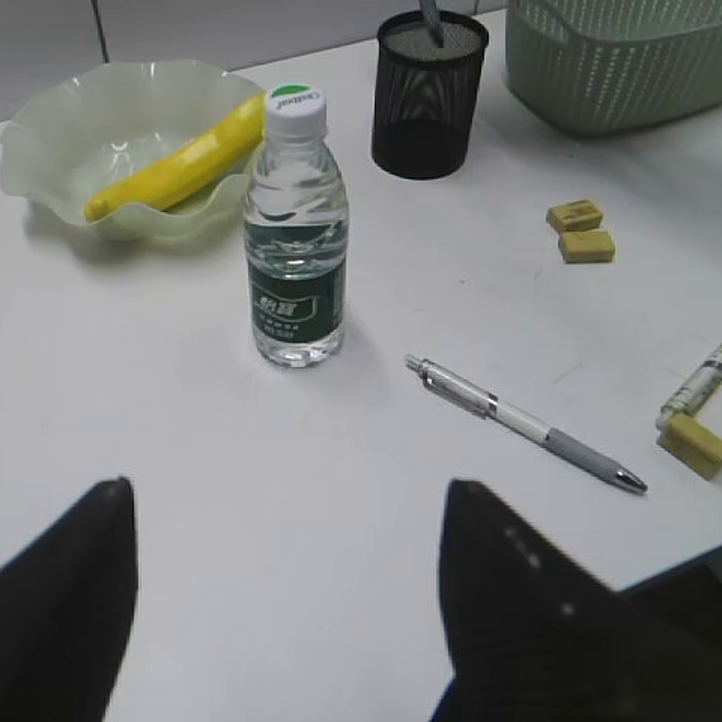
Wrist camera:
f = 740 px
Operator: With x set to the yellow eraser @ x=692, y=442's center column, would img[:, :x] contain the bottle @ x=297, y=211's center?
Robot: Yes
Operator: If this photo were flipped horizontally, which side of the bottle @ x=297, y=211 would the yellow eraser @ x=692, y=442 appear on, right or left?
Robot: Left
